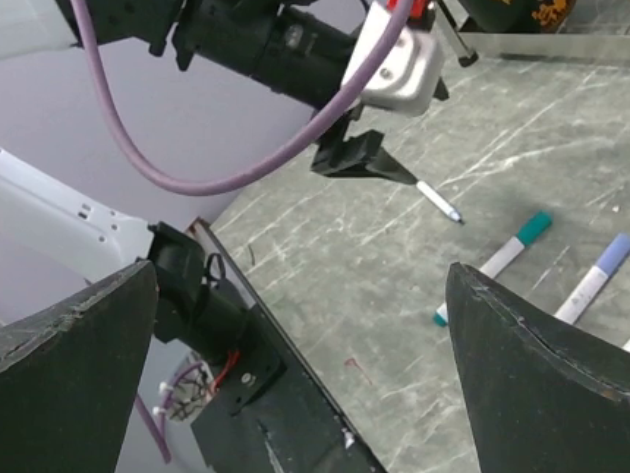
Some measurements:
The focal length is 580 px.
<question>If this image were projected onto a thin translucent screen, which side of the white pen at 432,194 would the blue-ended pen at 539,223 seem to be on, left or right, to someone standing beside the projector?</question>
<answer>Right.</answer>
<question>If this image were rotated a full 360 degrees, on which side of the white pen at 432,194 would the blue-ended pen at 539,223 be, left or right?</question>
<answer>Right.</answer>
